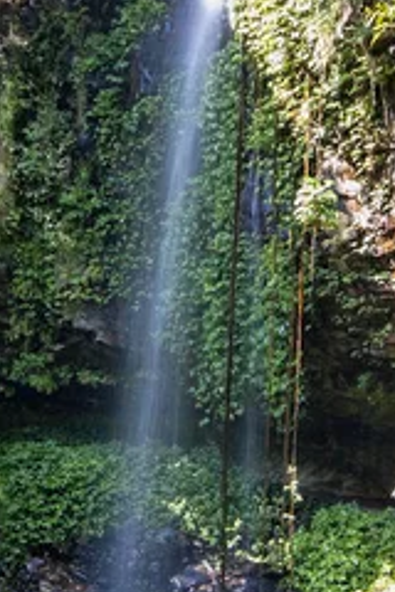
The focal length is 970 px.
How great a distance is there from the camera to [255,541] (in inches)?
325

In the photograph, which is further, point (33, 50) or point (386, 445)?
point (33, 50)

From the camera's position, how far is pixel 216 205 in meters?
8.85

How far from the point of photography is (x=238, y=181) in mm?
8186

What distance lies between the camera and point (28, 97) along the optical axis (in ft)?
34.9

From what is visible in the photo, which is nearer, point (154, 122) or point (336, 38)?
point (336, 38)

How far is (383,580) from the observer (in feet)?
21.1

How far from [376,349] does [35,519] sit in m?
3.73

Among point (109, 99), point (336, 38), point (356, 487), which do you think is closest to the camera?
point (336, 38)

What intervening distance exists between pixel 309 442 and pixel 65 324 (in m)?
2.93

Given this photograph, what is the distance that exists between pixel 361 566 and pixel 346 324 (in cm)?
194

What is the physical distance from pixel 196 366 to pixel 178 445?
39.1 inches

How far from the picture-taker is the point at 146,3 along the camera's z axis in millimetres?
9972

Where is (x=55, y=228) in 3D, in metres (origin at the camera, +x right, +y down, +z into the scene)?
(-1.50, -0.72, 10.17)

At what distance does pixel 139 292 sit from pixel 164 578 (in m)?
2.77

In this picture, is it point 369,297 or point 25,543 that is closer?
point 369,297

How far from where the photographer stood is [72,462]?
31.5 ft

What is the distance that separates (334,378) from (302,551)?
5.01 ft

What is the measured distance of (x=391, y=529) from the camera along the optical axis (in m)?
7.06

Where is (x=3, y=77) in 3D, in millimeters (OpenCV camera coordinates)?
(-2135, -2405, 10523)

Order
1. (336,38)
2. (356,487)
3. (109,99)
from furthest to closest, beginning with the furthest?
1. (109,99)
2. (356,487)
3. (336,38)

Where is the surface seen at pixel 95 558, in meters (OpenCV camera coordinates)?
(-0.97, 2.47, 9.10)

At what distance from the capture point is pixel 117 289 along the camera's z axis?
32.3 feet
